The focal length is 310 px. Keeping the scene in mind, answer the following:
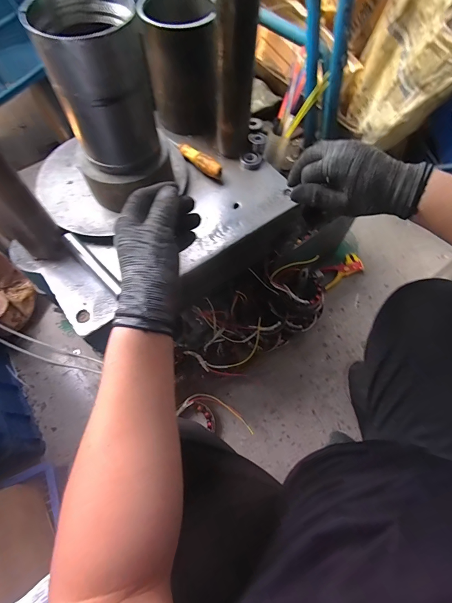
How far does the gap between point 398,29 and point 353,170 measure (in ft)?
2.762

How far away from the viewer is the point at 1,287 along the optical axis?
878 millimetres

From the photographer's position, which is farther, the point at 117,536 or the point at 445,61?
the point at 445,61

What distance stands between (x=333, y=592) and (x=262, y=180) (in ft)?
1.895

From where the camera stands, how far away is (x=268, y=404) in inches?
33.68

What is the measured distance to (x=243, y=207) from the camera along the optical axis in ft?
1.861

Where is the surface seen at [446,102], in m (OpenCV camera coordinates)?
(0.744, -0.673, 1.035)

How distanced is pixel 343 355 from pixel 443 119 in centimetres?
89.5

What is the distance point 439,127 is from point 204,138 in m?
0.946

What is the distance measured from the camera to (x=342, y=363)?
35.60 inches

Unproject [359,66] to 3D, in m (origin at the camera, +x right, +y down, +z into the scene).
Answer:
(0.439, -0.776, 1.011)

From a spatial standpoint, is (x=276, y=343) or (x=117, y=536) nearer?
(x=117, y=536)

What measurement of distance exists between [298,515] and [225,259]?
64.0cm

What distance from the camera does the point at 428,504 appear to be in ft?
0.894

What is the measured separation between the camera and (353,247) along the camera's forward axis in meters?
1.082

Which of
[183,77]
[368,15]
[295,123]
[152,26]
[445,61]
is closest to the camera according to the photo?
[152,26]

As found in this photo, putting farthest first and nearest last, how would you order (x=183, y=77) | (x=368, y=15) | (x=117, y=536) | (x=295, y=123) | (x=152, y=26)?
(x=368, y=15) > (x=295, y=123) > (x=183, y=77) > (x=152, y=26) > (x=117, y=536)

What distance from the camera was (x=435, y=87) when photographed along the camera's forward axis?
0.772m

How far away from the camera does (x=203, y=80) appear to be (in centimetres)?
59.5

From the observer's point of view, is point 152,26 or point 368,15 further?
point 368,15

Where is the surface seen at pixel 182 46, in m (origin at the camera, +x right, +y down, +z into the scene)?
(-0.078, -0.455, 0.547)

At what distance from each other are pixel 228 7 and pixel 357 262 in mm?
810

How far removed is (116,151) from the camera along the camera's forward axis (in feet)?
1.463
